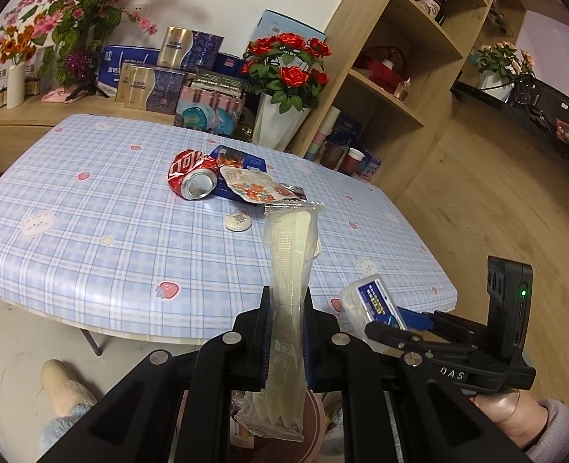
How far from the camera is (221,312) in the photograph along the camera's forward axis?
27.6 centimetres

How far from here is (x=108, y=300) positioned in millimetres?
215

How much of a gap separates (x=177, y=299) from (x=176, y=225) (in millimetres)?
130

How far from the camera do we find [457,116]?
72.5 cm

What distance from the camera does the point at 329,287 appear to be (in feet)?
1.27

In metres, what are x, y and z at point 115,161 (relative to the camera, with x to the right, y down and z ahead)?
(-0.346, -0.143, 0.384)

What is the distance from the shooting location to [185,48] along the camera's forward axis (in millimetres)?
591

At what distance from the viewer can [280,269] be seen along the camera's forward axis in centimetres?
11.7

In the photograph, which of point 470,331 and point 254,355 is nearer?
point 254,355

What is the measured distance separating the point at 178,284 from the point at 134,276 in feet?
0.19

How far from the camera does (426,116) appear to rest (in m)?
0.75

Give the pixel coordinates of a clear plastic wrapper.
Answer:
(289, 268)

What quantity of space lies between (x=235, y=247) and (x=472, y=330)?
0.34 meters

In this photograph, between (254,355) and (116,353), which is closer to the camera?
(254,355)

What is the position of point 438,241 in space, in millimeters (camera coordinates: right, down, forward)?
(598, 39, 792)

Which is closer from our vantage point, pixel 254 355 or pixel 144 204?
pixel 254 355

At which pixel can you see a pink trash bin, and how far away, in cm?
[309, 435], 32.8 cm

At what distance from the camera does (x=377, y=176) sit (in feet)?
3.27

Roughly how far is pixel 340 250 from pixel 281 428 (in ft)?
1.37
